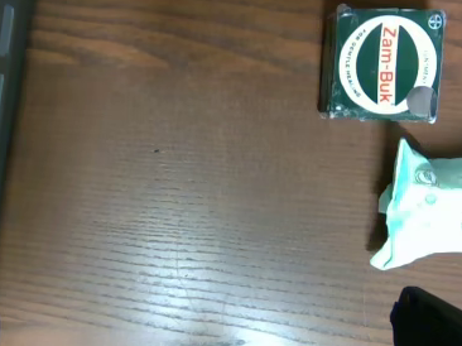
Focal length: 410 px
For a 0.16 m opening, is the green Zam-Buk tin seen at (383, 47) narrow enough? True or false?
true
